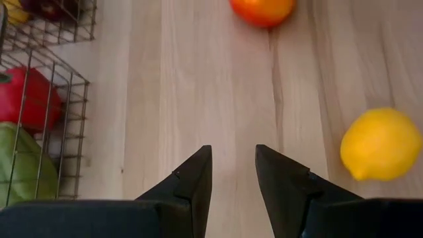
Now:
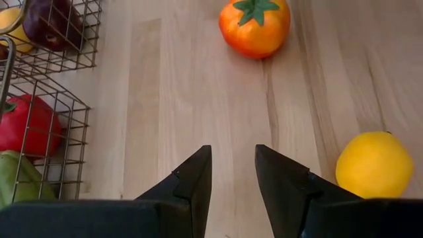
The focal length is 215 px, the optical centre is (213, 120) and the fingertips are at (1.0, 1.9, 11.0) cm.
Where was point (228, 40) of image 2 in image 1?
[234, 5]
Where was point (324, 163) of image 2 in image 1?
[329, 141]
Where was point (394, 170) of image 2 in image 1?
[402, 146]
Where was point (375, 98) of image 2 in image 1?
[386, 74]
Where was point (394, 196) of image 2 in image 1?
[400, 174]
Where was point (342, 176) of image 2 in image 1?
[347, 153]
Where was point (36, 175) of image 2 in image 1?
[35, 146]
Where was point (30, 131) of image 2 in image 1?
[27, 103]
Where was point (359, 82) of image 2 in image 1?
[370, 57]
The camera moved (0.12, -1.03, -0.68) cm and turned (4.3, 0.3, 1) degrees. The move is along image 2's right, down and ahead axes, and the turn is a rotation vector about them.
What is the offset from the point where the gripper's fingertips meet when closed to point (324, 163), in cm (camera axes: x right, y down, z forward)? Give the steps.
Match in image 1: (329, 141)
Lens distortion: small
With the camera's turn undone = (329, 141) rotated by (-4.3, -0.3, -1) degrees = (329, 155)
Disparity in y = 155 - 163 = -8 px, too small to triangulate
Estimated depth ~ 22.9 cm
Right of the camera ~ 12.0 cm
Down from the camera ~ 4.6 cm
From the fingertips = (right, down, depth) - fingertips = (12.0, 4.6, 22.9) - (1.0, 1.9, 11.0) = (11.0, 2.7, 11.9) cm
Between the fingers? no
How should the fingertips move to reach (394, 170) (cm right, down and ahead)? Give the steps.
Match in image 1: (402, 146)
Lens distortion: small
With the camera's turn undone = (402, 146) rotated by (-4.3, -0.3, -1) degrees = (403, 159)
Disparity in y = 159 - 170 = -11 px
Pixels from centre = 159 - 120 = 39 px
Depth = (focal length * move down - pixels from centre * move ahead) / disparity = (215 * (-1.03) - 39 * (-0.68)) / (-11) = (-221.45 - (-26.52)) / (-11) = -194.93 / (-11) = 17.7 cm
Right of the camera ~ 15.2 cm
Down from the camera ~ 4.1 cm
From the fingertips = (right, down, depth) - fingertips = (15.2, 4.1, 17.7) - (1.0, 1.9, 11.0) = (14.2, 2.2, 6.7) cm
Between the fingers? no
